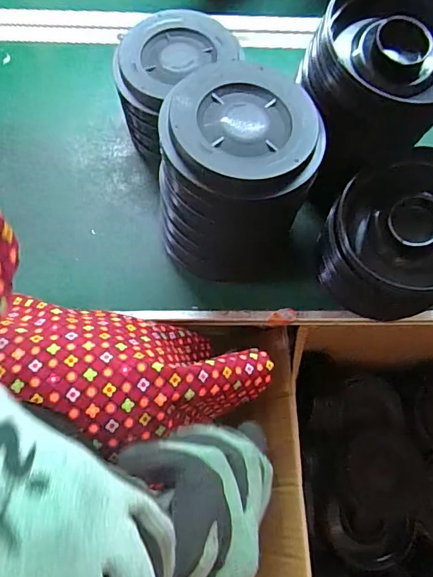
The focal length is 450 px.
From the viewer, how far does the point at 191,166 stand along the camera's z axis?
0.327 m

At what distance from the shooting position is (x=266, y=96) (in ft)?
1.171

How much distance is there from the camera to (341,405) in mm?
633

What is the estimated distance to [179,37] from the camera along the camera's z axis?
0.450 m

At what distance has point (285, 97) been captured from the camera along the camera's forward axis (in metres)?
0.357

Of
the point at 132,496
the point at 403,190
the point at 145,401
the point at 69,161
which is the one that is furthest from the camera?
the point at 69,161

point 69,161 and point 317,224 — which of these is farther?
point 69,161

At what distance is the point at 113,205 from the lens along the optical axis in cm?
48.0

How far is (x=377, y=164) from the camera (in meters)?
0.396

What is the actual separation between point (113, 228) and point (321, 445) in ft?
1.316

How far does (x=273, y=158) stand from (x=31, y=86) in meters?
0.355

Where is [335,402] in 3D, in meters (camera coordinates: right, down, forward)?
(0.171, 0.164, 0.633)

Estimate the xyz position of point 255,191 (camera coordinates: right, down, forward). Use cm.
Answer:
(2.8, -6.8, 32.3)

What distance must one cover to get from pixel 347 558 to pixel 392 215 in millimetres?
456

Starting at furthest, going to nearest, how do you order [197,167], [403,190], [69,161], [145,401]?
[69,161], [403,190], [197,167], [145,401]

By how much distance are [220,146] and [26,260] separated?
0.238m

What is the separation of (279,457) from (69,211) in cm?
32.3

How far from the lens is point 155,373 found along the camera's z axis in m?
0.302

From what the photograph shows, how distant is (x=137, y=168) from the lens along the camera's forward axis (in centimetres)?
49.2

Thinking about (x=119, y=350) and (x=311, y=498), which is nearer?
(x=119, y=350)

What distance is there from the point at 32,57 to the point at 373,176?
415mm

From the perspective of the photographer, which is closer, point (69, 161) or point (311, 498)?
point (69, 161)

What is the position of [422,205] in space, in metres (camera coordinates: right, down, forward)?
(0.169, -0.067, 0.371)
